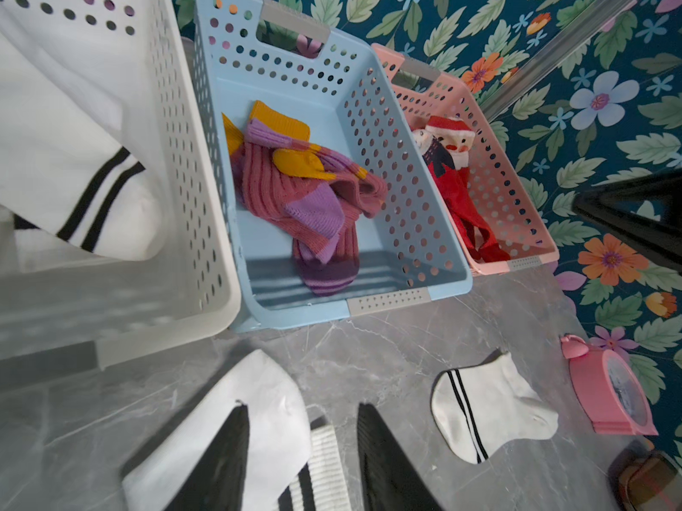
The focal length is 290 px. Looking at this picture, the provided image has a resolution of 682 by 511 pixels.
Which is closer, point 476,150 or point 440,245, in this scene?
point 440,245

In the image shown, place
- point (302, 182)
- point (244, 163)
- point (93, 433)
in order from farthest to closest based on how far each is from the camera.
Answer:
point (244, 163)
point (302, 182)
point (93, 433)

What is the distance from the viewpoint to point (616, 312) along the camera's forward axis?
23.65 inches

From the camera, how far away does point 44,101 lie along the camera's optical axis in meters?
0.154

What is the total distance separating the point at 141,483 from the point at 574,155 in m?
0.792

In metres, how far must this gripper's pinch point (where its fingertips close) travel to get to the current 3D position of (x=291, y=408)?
0.120

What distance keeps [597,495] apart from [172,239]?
1.851 ft

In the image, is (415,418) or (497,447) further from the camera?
(497,447)

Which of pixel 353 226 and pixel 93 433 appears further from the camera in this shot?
pixel 353 226

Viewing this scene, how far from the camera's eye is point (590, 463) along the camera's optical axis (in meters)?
0.412

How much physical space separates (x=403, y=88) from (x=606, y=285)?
1.722 feet

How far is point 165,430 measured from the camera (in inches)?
6.72

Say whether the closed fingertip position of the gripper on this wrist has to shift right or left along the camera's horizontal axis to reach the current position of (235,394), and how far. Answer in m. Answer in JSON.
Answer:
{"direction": "left", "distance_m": 0.064}

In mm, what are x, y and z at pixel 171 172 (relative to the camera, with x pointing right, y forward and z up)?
(-141, 223, 65)

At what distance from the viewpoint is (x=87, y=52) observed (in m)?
0.229

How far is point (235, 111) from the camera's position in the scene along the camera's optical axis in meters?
0.306

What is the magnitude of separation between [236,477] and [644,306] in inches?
29.63

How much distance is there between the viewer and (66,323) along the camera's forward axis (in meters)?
0.160

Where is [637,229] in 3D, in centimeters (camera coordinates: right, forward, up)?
(22.9, 25.2, 1.9)

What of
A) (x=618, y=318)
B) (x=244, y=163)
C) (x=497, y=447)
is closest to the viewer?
(x=244, y=163)

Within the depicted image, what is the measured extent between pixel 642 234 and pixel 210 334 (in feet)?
1.059

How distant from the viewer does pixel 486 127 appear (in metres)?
0.463

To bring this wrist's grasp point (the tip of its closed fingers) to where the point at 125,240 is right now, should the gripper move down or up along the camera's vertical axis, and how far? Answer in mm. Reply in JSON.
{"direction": "up", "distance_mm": 60}

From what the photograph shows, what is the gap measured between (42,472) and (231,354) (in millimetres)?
114

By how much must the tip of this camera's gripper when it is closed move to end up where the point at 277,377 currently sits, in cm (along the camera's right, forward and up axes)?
(-3.7, 11.1, -3.3)

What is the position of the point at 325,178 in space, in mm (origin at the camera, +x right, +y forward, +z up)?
(-15, 231, 58)

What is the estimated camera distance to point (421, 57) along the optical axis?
509 millimetres
